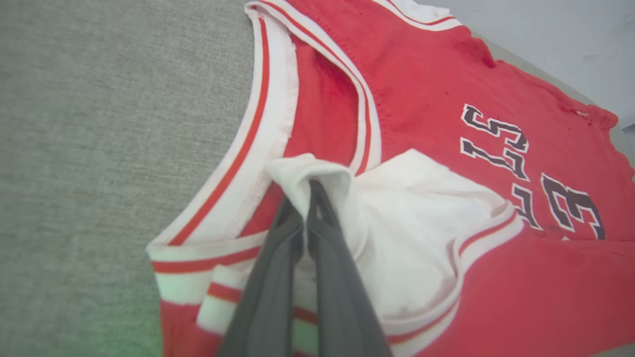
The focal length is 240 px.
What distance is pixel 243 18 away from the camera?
14.8 cm

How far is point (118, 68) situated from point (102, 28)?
28 millimetres

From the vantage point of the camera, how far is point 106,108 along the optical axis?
3.76 inches

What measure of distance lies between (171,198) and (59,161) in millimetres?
40

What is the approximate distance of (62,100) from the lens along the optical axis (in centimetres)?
9.1

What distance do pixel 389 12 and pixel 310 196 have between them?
19.2cm

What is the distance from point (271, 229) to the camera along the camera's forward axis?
7.8 cm

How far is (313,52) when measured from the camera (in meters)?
0.15

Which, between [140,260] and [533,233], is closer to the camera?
[140,260]

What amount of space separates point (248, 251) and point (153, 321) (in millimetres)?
35

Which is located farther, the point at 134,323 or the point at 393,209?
the point at 393,209

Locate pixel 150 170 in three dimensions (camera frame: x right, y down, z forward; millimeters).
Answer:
(-63, 0, 91)

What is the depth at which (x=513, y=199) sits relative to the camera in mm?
156

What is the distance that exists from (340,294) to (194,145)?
0.267 ft

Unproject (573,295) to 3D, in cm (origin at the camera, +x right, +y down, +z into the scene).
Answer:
(15.4, 7.5, 13.5)

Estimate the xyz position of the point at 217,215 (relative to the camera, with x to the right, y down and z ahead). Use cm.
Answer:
(-3.7, 1.7, 9.1)

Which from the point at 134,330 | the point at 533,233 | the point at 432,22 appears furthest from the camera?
the point at 432,22

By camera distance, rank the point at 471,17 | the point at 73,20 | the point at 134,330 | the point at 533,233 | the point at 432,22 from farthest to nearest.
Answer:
the point at 471,17
the point at 432,22
the point at 533,233
the point at 73,20
the point at 134,330

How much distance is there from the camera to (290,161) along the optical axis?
3.88 inches

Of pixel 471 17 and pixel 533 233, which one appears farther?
pixel 471 17

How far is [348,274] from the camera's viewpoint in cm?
6.4

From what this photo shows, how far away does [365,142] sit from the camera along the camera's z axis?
0.13 meters

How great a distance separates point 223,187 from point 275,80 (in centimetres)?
6.6
